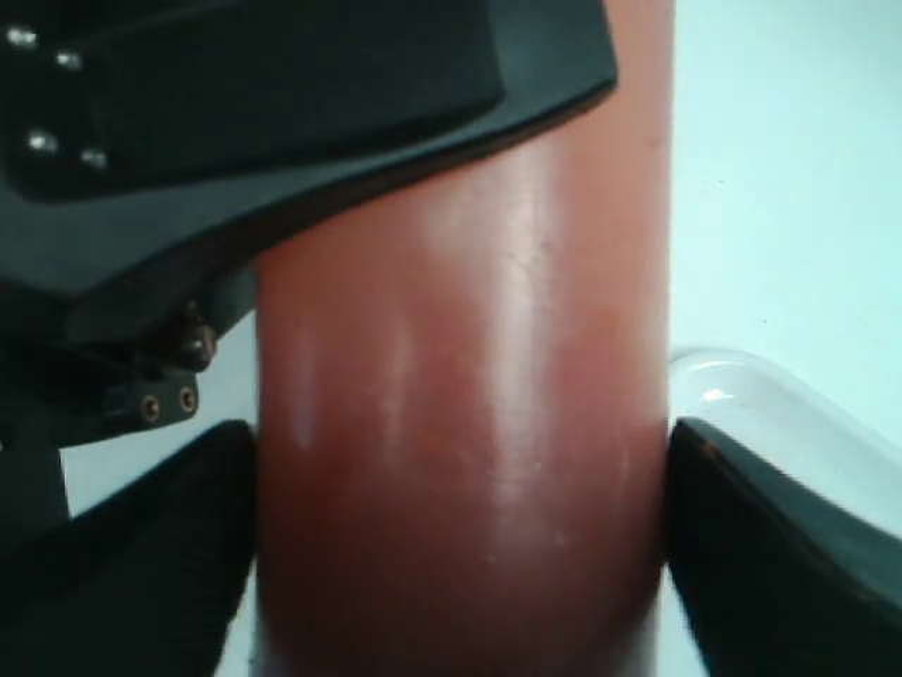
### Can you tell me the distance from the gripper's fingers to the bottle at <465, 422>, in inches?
1.8 in in a straight line.

